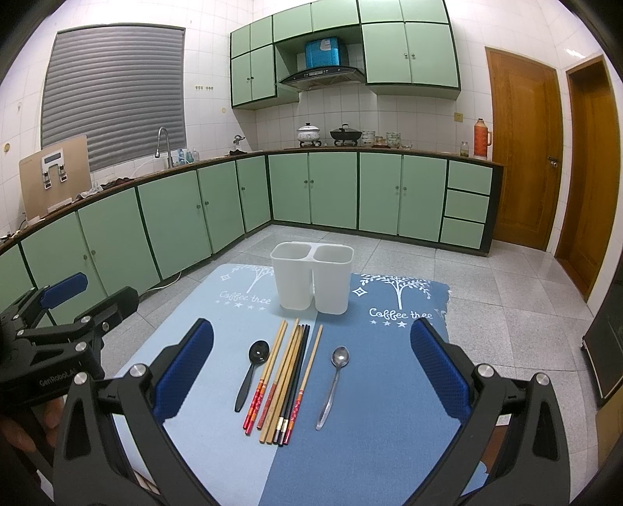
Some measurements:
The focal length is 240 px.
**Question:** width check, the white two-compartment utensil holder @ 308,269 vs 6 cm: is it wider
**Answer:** yes

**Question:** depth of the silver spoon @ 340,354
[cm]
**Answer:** Its depth is about 37.0 cm.

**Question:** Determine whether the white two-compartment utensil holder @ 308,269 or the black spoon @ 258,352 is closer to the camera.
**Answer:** The nearer one is the black spoon.

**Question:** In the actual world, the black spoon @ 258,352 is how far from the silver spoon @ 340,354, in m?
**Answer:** About 0.138 m, straight-line.

